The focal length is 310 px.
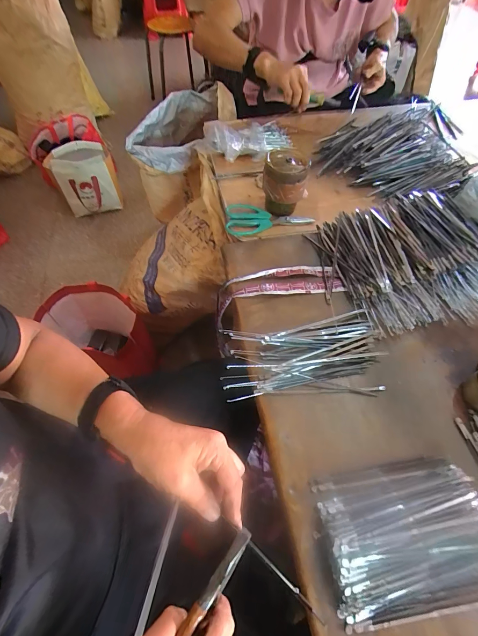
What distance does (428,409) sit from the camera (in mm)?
449

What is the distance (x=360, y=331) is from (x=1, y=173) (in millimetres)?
1939

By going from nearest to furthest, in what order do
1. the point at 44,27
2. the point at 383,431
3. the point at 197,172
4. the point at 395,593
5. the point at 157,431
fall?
1. the point at 157,431
2. the point at 395,593
3. the point at 383,431
4. the point at 197,172
5. the point at 44,27

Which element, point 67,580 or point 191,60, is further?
point 191,60

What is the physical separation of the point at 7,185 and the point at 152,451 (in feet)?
6.131

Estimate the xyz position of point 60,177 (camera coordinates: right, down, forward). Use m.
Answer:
(-0.741, -0.585, 1.292)

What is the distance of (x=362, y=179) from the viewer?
729 mm

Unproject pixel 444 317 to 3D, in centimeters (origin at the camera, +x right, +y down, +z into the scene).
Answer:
(34.9, -0.1, 52.5)

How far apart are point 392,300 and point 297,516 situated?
1.149 feet

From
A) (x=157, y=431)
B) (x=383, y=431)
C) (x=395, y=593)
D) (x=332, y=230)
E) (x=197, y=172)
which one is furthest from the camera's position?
(x=197, y=172)

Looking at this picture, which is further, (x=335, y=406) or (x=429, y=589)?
(x=335, y=406)

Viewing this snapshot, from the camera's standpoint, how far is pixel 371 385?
463mm

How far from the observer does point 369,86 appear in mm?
868

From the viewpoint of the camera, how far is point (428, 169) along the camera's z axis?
28.58 inches

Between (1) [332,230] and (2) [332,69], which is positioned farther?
(2) [332,69]

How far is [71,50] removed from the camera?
1372mm

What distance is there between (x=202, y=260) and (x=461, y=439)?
61.5 centimetres

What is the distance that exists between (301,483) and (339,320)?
0.250 meters

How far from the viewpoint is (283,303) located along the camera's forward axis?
0.541m

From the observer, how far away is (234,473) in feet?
0.933

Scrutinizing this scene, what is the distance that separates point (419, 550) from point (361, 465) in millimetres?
98

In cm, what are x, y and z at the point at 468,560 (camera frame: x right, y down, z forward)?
(24.8, 26.4, 33.7)

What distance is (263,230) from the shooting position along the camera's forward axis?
0.637m
